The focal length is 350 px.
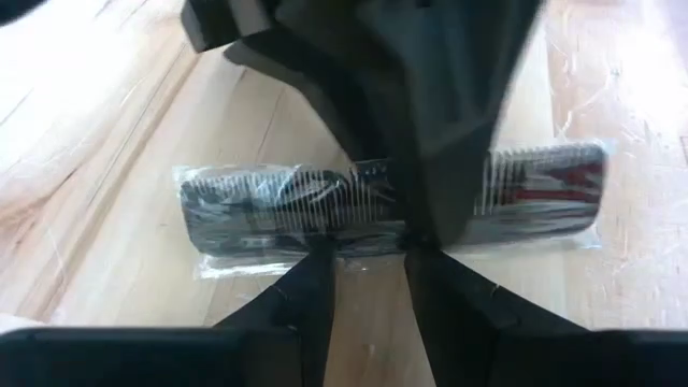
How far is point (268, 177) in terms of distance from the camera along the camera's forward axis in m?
0.10

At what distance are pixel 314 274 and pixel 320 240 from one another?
0.03m

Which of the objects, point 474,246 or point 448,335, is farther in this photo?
point 474,246

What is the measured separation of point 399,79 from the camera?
0.07 meters

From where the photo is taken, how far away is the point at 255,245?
4.30 inches

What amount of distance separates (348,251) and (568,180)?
0.07 m

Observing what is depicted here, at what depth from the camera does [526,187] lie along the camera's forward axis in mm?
99

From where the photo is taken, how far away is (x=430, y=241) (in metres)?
0.10

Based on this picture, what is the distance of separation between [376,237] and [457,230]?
2.4cm

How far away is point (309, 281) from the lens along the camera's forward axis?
0.07 meters

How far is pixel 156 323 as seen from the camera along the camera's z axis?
11.5 cm

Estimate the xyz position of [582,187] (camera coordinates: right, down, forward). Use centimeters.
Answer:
(6.8, -0.3, 9.9)

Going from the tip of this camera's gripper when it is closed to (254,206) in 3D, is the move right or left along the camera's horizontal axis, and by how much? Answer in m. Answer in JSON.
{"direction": "left", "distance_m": 0.037}

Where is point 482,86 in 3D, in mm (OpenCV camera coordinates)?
(26, -21, 67)

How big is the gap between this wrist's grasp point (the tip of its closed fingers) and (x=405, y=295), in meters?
0.02

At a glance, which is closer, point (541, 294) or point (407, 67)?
point (407, 67)

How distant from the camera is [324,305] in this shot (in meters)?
0.08

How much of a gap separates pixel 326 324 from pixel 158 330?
0.05m

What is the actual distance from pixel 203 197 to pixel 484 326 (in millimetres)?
82

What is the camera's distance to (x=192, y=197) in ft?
0.34

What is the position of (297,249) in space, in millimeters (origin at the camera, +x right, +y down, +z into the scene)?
(-15, 17, 110)

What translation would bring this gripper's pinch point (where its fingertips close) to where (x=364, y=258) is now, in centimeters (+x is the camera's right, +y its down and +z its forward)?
(-0.4, 0.1, 0.5)

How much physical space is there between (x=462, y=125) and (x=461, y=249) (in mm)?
54

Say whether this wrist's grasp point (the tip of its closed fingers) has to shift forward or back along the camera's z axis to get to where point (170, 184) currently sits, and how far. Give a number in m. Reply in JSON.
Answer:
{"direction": "forward", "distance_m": 0.031}

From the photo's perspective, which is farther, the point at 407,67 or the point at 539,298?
the point at 539,298
